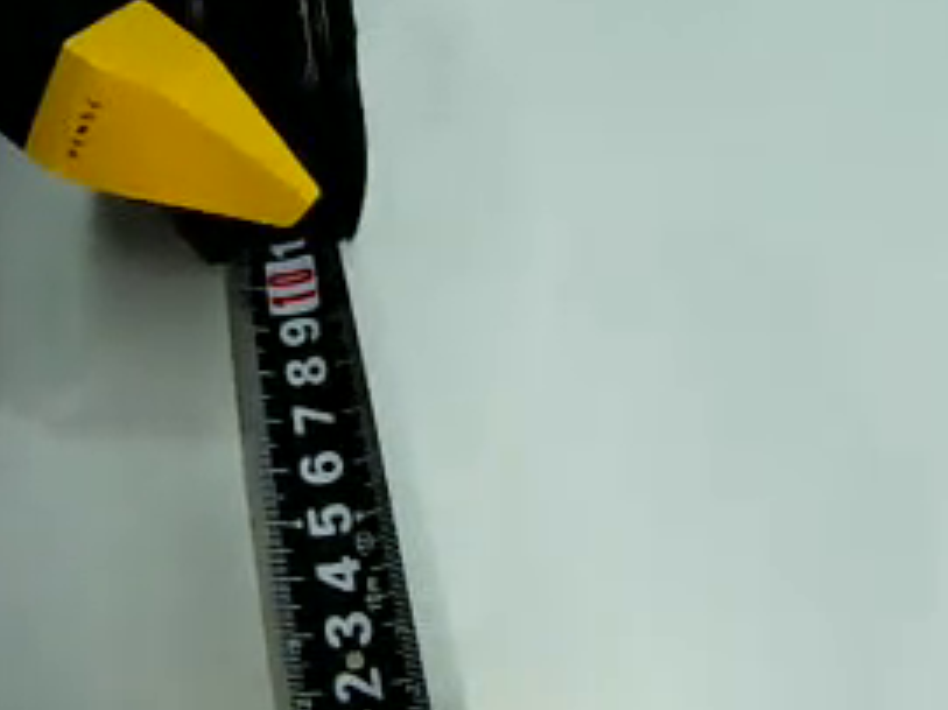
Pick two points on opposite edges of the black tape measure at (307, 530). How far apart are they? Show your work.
Actual size ≈ 2.2 cm
Edge pixels: (261, 539), (389, 515)
Apparent size = sqrt((389 - 261)^2 + (539 - 515)^2) = 130 px
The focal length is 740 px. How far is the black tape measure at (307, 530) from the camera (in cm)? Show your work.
Distance from the camera = focal length * actual size / apparent size = 740 * 2.2 / 130 = 12.5 cm
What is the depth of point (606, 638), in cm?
13.5
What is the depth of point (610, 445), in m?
0.15
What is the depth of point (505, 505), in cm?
14.7
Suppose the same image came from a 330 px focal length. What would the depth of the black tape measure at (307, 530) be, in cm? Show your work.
Distance from the camera = focal length * actual size / apparent size = 330 * 2.2 / 130 = 5.6 cm
